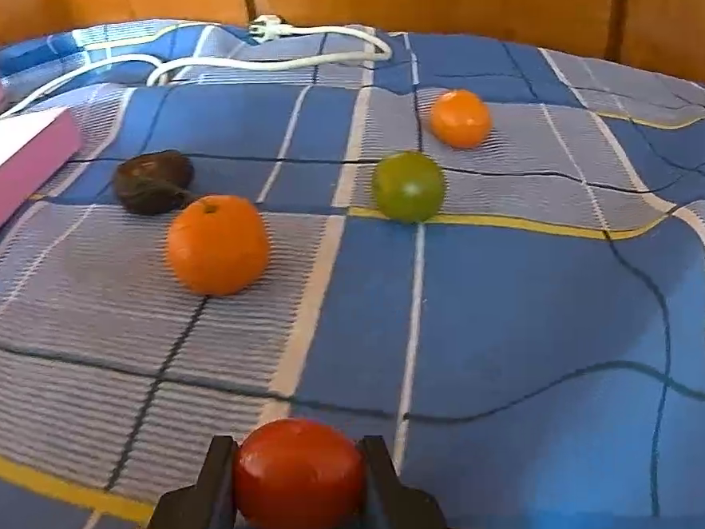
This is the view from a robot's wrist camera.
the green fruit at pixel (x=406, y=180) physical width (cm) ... 3.2
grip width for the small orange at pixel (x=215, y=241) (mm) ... 39
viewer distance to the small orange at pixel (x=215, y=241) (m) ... 0.171
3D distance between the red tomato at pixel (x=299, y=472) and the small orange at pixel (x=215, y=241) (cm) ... 9.6
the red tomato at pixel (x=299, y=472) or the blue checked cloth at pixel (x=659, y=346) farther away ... blue checked cloth
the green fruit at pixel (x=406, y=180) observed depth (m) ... 0.197
